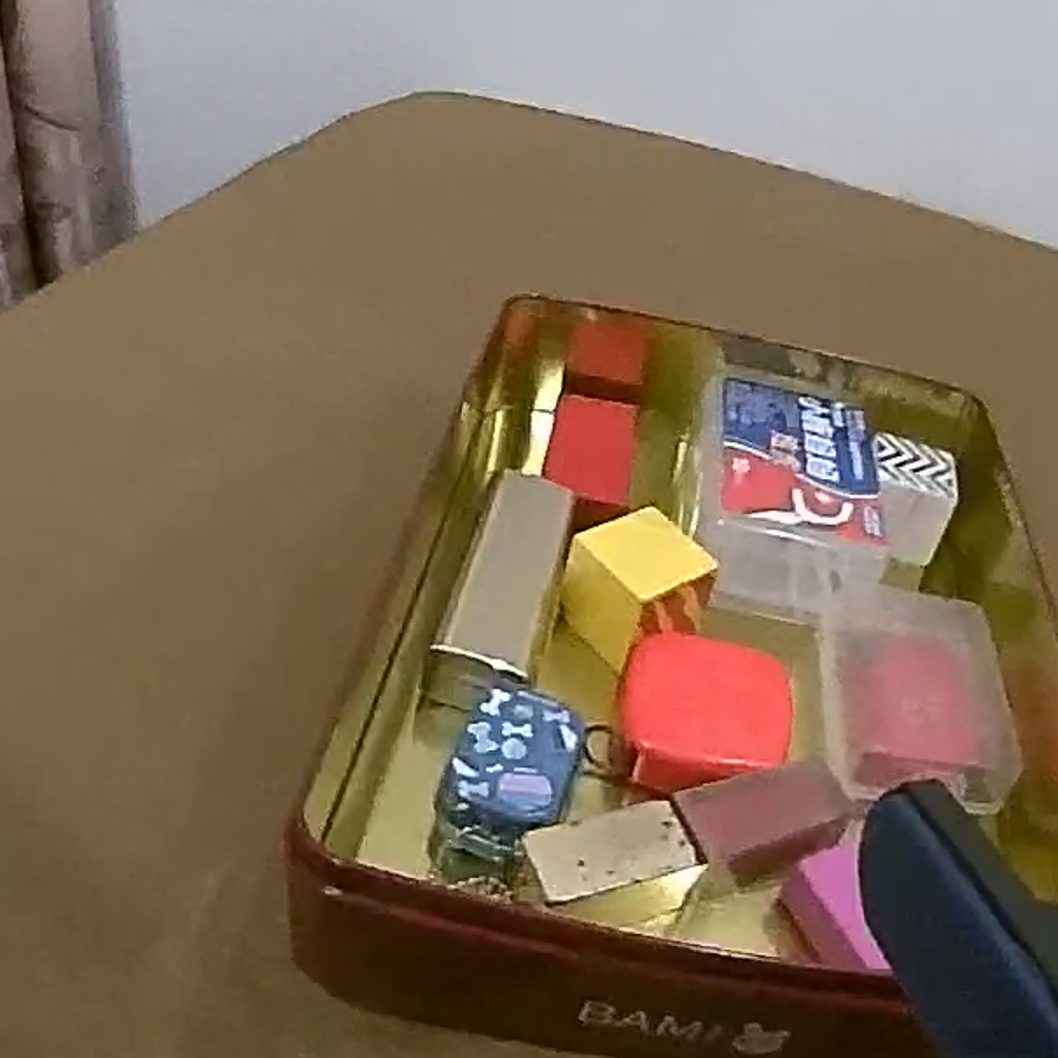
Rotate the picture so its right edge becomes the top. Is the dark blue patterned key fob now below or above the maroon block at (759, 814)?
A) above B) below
B
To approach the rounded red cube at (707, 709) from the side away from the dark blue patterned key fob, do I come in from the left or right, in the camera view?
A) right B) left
A
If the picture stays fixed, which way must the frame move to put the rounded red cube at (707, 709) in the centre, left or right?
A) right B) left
A
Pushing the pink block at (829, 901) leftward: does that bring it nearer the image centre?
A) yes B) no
A
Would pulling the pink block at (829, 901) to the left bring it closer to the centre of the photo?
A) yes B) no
A
